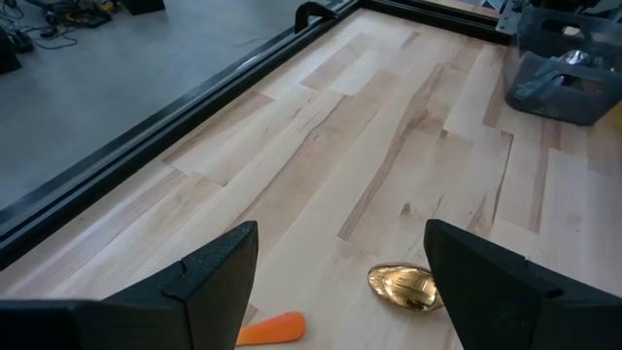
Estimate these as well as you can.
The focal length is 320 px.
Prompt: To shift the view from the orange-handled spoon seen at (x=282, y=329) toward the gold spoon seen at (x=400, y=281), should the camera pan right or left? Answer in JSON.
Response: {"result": "right"}

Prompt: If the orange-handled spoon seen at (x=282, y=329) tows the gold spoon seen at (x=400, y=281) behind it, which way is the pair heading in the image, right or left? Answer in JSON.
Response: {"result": "left"}

